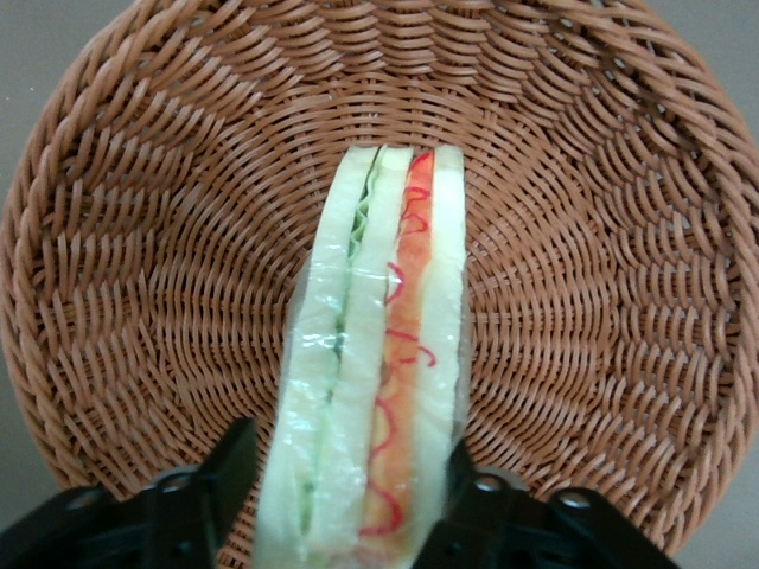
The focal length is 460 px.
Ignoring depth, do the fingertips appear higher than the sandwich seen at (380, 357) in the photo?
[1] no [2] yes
[1] no

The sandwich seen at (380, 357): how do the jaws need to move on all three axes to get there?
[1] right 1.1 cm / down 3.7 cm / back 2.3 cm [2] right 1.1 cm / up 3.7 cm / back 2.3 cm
[2] right 1.1 cm / up 3.7 cm / back 2.3 cm

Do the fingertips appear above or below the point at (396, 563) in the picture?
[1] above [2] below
[1] above

